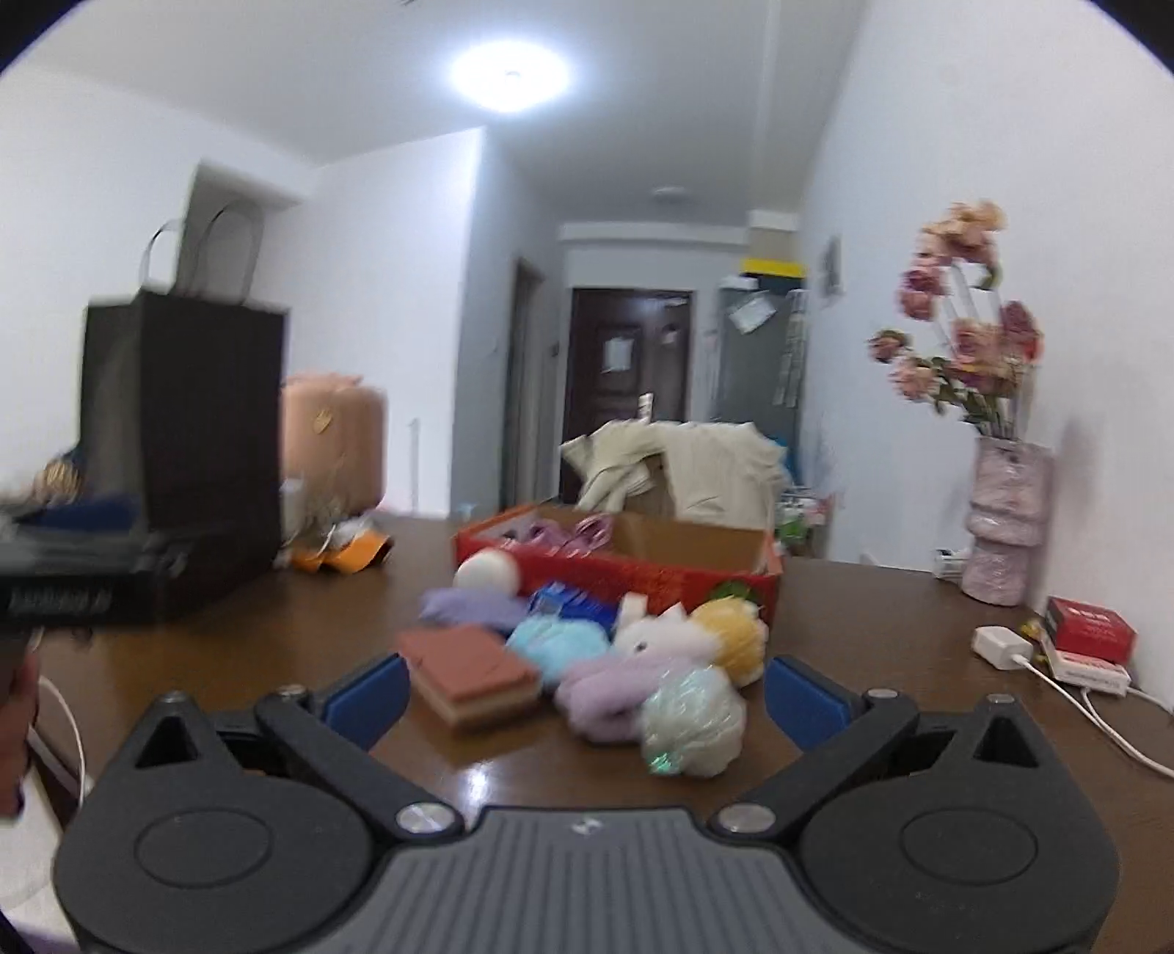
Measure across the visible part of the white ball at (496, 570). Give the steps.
Actual size ≈ 5.9 cm
Edges: (459, 565), (519, 574)
Size in the image = √((519 - 459)² + (574 - 565)²) = 61 px
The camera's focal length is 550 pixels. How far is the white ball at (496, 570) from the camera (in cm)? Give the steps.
Distance = focal length · actual size / size in the image = 550 · 5.9 / 61 = 53.2 cm
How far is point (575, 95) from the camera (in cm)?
219.1
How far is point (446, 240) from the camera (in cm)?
276.3
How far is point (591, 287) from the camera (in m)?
4.708
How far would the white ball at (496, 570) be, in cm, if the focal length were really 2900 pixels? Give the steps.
Distance = focal length · actual size / size in the image = 2900 · 5.9 / 61 = 280.5 cm
